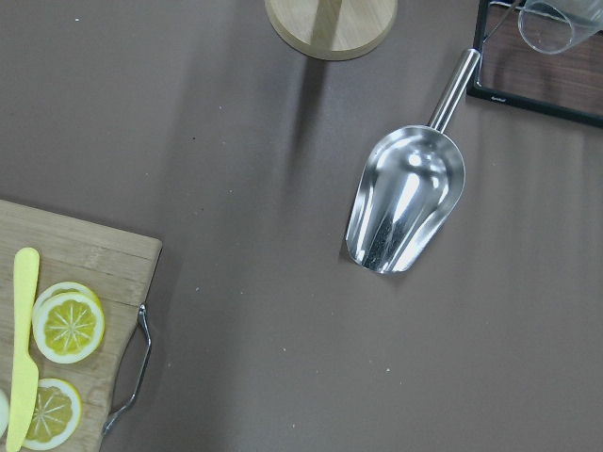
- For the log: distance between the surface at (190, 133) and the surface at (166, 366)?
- 23.3 centimetres
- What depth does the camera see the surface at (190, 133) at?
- 45.3 centimetres
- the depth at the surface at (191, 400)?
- 40.5 centimetres
